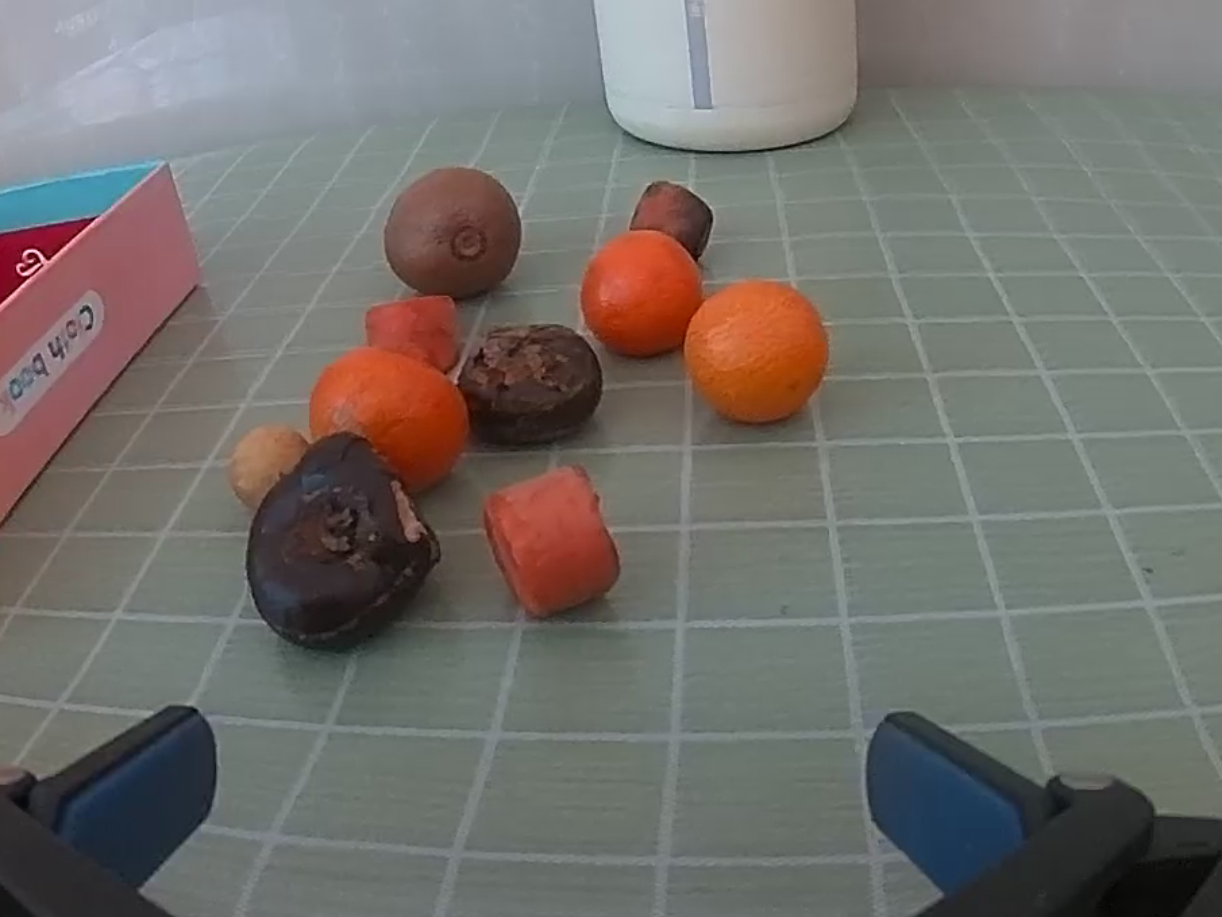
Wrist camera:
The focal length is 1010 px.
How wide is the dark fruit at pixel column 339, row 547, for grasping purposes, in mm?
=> In reality, the dark fruit at pixel column 339, row 547 is 44 millimeters wide.
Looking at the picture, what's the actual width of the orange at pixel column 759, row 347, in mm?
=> A gripper closing on the orange at pixel column 759, row 347 needs an opening of about 37 millimeters.
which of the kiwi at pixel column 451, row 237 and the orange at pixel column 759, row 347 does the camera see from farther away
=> Checking the kiwi at pixel column 451, row 237 against the orange at pixel column 759, row 347, the farther from the camera turns out to be the kiwi.
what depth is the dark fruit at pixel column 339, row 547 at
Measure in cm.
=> Measured from the camera, the dark fruit at pixel column 339, row 547 is 22 centimeters away.
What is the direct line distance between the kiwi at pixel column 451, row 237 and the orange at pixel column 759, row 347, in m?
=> Measured in 3D, the distance from the kiwi at pixel column 451, row 237 to the orange at pixel column 759, row 347 is 0.13 meters.
